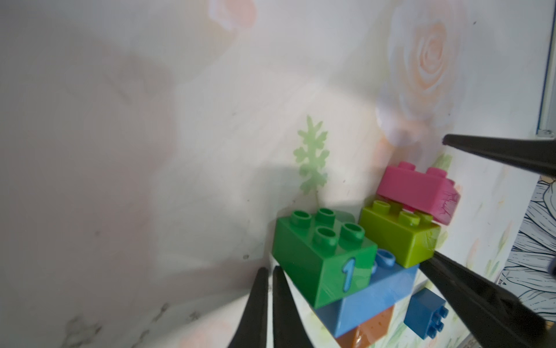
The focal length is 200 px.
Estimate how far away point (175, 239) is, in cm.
7.3
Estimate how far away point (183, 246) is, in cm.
7.6
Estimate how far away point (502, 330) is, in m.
0.095
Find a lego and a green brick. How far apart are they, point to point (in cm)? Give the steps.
Lego: pixel (323, 250), depth ≈ 7.3 cm
Green brick: pixel (404, 232), depth ≈ 10.4 cm
Offset in the image plane ≈ 5.1 cm
Depth offset = 10.4 - 7.3 = 3.1 cm
Total distance = √(offset in the image plane² + depth offset²) = √(5.1² + 3.1²) = 6.0 cm
